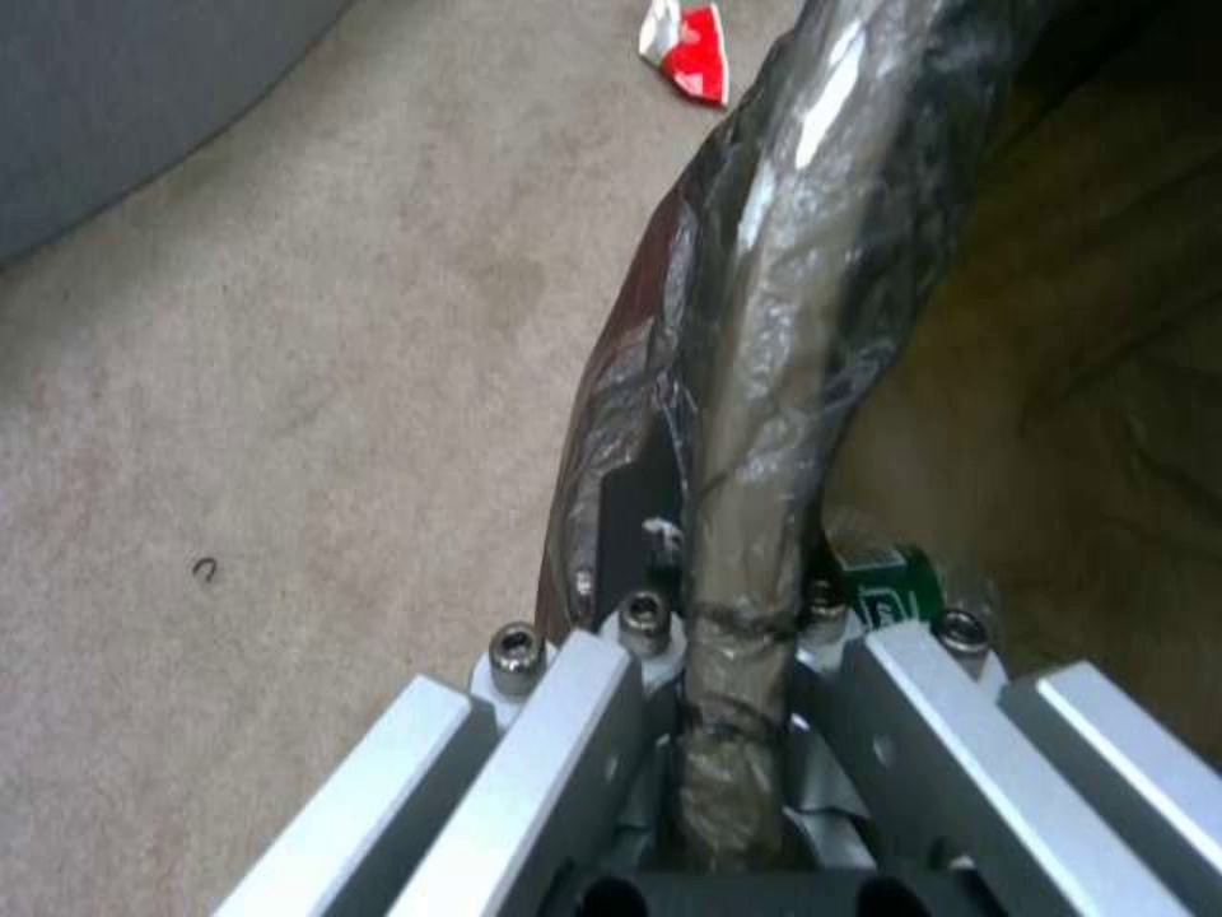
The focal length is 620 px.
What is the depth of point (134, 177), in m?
0.55
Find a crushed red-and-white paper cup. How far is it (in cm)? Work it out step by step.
Pixel: (681, 42)
Opposite edges: (640, 53), (724, 53)
Apparent size = 724 - 640 = 84 px
Real size ≈ 10.0 cm
Depth = focal length × real size / apparent size = 620 × 10.0 / 84 = 73.8 cm
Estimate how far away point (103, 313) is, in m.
0.49
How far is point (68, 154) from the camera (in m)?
0.50
